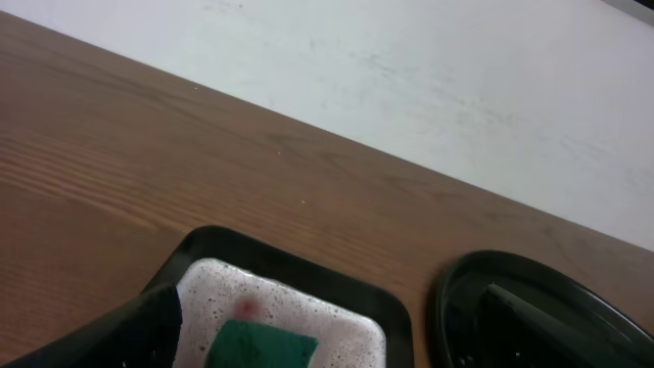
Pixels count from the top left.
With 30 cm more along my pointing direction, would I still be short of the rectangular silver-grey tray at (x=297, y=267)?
no
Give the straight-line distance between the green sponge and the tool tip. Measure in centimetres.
14.0 cm
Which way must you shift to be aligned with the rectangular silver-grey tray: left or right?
left
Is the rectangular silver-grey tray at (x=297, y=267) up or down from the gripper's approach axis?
down
